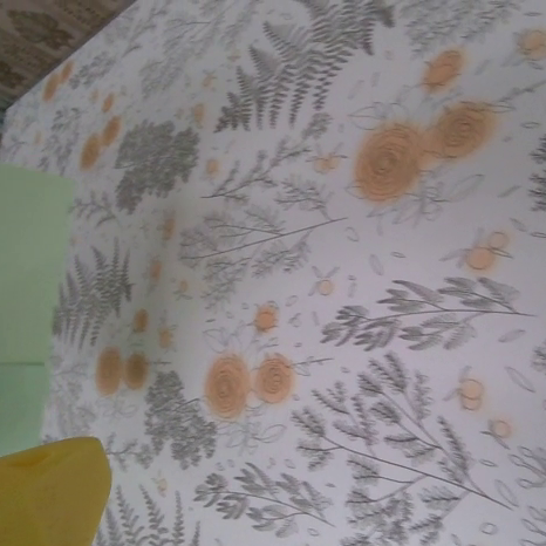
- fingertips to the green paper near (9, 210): 8.8 in
